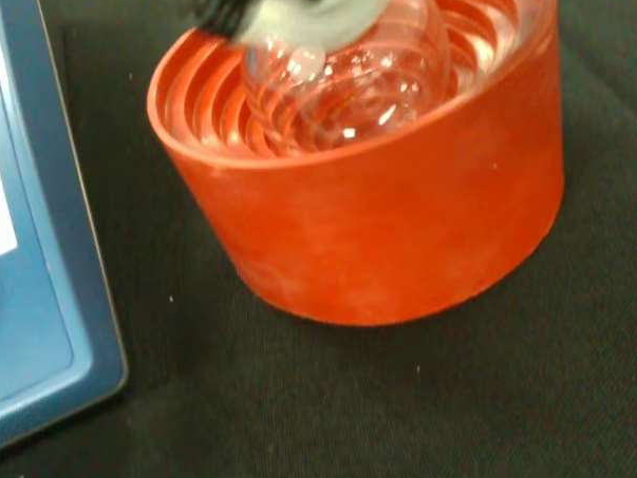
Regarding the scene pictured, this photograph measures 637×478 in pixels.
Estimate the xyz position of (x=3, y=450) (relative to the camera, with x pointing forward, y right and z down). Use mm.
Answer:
(155, -75, 50)

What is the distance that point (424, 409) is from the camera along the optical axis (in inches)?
5.24

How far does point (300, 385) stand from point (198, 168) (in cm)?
5.3

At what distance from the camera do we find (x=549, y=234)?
0.506 feet

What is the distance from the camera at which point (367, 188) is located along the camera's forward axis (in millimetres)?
121

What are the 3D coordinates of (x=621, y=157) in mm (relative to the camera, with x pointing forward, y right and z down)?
(164, 77, -21)

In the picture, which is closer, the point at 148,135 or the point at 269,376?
the point at 269,376

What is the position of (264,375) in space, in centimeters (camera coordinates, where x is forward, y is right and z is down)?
(15.0, -1.2, 3.2)

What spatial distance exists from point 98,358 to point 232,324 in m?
0.037

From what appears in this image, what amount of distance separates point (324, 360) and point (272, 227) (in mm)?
36

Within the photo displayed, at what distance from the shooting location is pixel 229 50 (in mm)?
172

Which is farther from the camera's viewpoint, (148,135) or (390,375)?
(148,135)

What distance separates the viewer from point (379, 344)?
147 millimetres

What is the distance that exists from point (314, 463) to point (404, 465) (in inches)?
0.73

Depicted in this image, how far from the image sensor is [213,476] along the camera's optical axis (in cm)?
13.6

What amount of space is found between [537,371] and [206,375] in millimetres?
75

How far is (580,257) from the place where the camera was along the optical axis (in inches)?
5.82

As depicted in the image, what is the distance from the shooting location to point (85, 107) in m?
0.258

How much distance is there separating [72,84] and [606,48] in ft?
0.676

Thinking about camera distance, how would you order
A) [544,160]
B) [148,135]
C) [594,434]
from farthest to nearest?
[148,135]
[544,160]
[594,434]

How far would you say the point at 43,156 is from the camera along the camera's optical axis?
160 mm

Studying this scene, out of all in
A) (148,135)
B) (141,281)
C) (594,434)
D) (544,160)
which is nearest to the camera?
(594,434)
